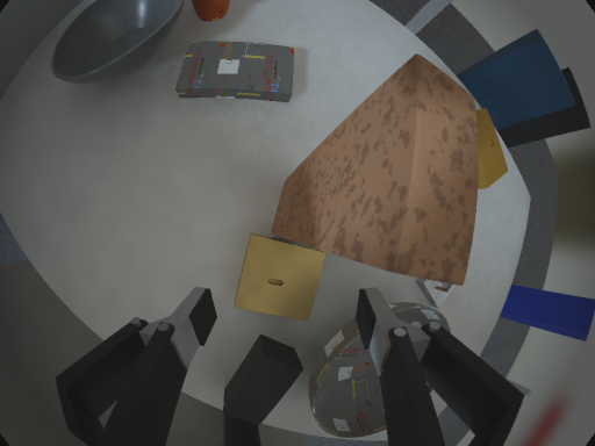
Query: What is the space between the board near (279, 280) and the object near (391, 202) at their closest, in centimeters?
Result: 0.4 centimetres
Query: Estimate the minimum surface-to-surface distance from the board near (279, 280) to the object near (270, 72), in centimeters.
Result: 14.1 centimetres
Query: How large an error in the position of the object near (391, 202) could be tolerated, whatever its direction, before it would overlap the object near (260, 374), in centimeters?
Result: 10.4 centimetres
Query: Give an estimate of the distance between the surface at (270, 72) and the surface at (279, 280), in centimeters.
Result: 21.0 centimetres
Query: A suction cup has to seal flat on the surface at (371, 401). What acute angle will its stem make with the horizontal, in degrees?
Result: 39 deg
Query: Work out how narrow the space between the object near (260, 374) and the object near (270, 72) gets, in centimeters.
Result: 24.6 centimetres
